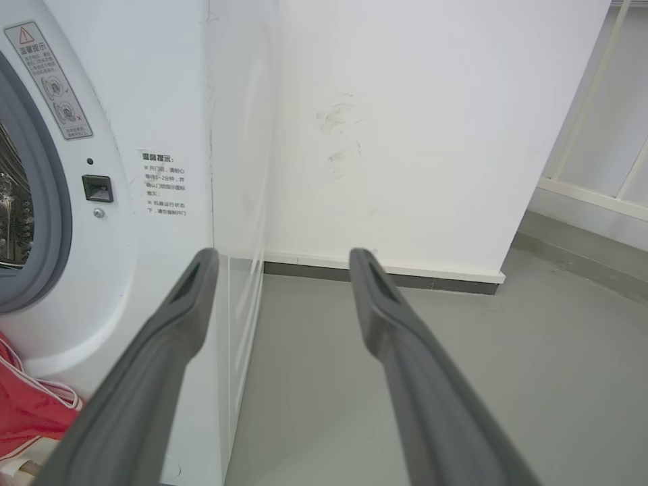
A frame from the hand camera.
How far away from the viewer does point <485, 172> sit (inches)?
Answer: 35.2
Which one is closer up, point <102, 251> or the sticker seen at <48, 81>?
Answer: sticker seen at <48, 81>
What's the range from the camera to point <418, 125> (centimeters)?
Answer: 83.1
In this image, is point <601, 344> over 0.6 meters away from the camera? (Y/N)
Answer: Y
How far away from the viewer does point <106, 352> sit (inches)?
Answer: 12.5
